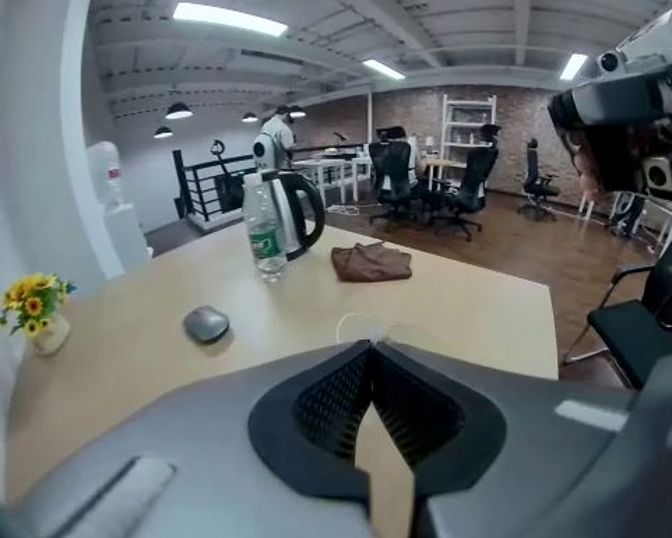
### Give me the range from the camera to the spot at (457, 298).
360 millimeters

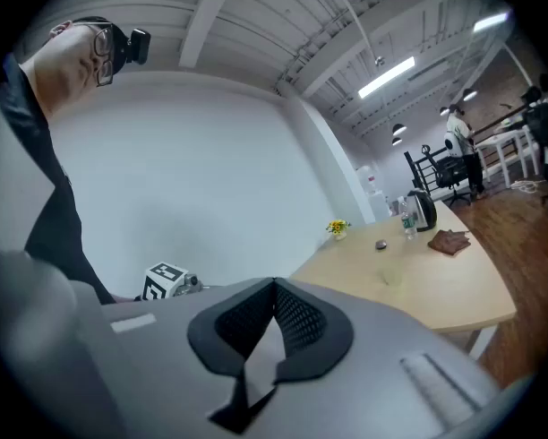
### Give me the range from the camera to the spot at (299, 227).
1091 millimeters

